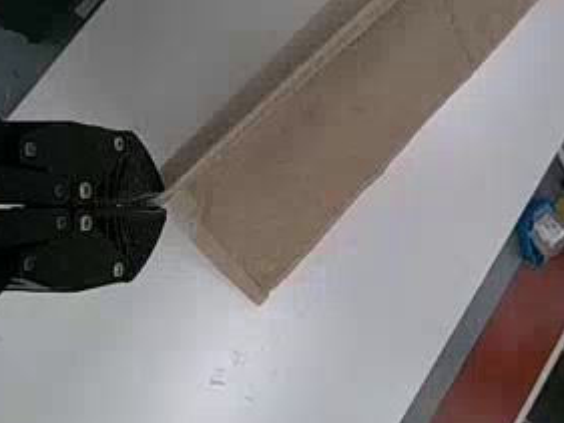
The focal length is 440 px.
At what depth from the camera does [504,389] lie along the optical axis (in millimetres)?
2420

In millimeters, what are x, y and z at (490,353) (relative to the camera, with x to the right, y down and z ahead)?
(1103, 753, 2240)

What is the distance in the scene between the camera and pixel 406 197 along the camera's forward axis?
0.525 metres

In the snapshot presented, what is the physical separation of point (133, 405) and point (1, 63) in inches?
42.68

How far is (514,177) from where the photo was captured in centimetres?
62.9

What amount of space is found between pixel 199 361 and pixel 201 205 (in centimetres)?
16.1

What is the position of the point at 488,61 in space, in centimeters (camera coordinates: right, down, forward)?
(26.7, -19.5, 54.3)

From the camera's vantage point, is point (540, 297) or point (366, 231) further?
point (540, 297)

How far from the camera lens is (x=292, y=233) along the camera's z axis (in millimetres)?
436

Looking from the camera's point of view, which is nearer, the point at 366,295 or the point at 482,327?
the point at 366,295

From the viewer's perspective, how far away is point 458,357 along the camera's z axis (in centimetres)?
209.3

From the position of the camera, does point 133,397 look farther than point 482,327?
No

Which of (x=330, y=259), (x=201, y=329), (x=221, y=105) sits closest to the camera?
(x=221, y=105)

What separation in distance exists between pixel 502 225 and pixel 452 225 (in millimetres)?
118

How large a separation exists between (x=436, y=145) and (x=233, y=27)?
29.1 cm

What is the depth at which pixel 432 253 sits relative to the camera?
57.3 cm

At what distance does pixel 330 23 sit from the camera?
1.368 feet

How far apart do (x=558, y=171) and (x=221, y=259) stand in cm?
229.5

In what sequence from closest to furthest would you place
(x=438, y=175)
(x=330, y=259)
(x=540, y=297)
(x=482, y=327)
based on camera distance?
(x=330, y=259), (x=438, y=175), (x=482, y=327), (x=540, y=297)

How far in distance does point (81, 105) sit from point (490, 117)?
495 mm

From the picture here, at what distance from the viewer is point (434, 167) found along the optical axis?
21.14 inches

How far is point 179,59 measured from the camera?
0.361 metres

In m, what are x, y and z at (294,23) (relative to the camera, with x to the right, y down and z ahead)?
(0.012, -0.176, 0.402)
